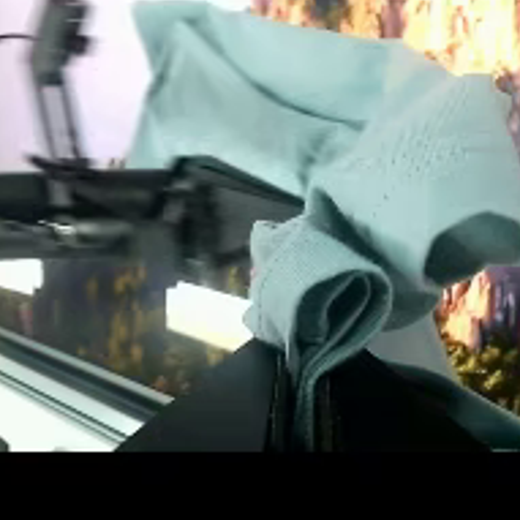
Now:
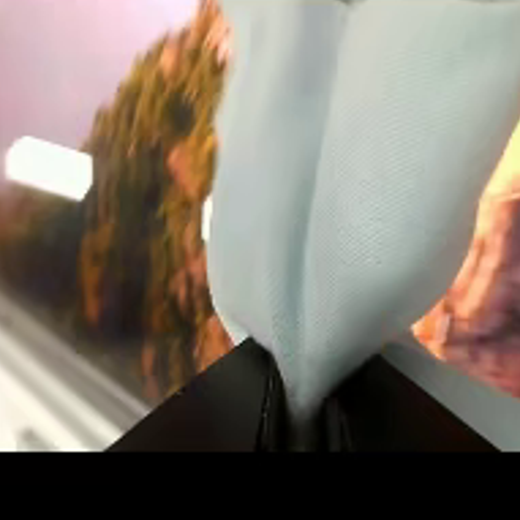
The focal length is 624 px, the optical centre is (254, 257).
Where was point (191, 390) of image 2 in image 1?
on the gripper
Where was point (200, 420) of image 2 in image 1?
on the gripper
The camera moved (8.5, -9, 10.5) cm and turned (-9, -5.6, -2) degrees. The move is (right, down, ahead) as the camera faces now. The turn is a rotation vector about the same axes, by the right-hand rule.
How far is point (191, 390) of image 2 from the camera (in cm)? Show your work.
Same point in image 1: it moves with the camera, so can't triangulate
Depth by eye ≈ 12.4 cm
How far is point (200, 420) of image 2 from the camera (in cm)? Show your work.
Same point in image 1: it moves with the camera, so can't triangulate
Depth by eye ≈ 11.3 cm
